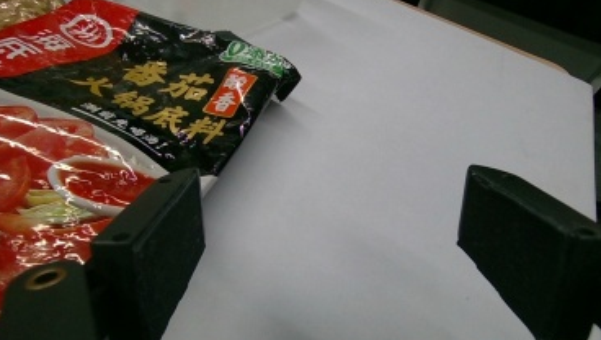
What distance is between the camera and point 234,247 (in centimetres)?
15.1

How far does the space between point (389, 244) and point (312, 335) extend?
0.058 m

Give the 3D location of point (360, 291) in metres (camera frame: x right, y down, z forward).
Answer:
(0.025, 0.050, 0.148)

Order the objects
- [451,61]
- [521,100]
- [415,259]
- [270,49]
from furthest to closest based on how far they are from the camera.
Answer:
1. [451,61]
2. [521,100]
3. [270,49]
4. [415,259]

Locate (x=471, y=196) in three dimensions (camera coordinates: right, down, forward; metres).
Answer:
(0.044, 0.007, 0.091)

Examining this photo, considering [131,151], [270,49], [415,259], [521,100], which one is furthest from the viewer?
[521,100]

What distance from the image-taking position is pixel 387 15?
1.234ft

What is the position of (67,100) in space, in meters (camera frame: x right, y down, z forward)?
(-0.099, -0.030, 0.149)

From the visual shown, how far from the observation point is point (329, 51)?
29.3 cm

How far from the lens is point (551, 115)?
0.958 feet

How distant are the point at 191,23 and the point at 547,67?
14.02 inches

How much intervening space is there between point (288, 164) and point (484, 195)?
0.118 meters

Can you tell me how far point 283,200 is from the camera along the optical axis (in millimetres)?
174

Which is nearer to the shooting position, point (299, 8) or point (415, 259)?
point (415, 259)

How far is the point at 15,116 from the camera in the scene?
13.1 cm

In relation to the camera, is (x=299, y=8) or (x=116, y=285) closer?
(x=116, y=285)

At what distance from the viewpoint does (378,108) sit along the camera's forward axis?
247 millimetres

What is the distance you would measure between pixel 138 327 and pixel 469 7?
1.797 meters

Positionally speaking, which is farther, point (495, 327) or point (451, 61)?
point (451, 61)

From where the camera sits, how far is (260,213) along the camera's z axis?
16.6 centimetres

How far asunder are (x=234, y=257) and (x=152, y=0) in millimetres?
207

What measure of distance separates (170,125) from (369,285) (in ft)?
0.373

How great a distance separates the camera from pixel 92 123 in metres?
0.143
